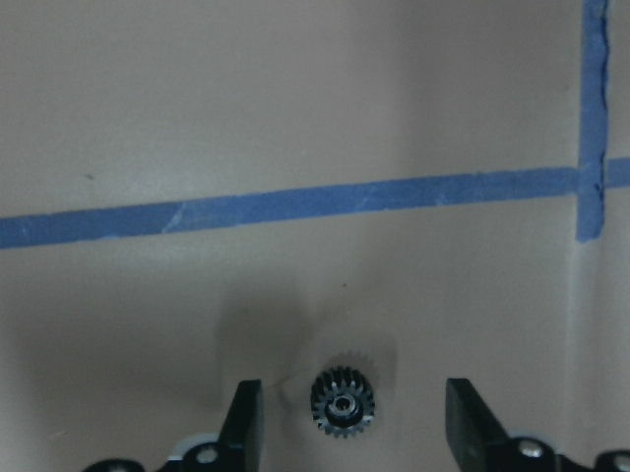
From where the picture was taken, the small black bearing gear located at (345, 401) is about 165 mm away.
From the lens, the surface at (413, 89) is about 146 mm away.
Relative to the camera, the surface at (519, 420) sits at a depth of 174 mm.
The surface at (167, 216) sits 149 mm from the camera.
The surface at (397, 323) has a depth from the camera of 162 mm.
